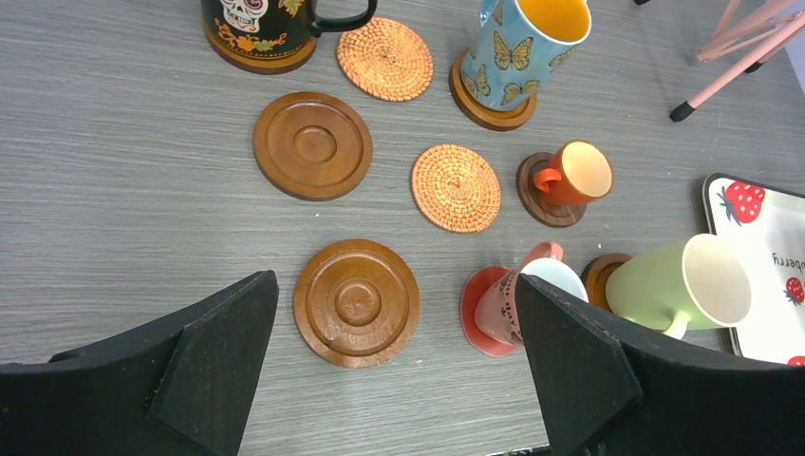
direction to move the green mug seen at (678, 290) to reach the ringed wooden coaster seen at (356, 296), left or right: left
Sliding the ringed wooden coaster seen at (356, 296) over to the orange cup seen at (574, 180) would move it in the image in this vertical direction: up.
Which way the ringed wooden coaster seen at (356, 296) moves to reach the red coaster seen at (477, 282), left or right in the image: right.
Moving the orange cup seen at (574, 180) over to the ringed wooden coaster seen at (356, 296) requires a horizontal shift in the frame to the left.
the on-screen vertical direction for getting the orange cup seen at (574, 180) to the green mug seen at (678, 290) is down
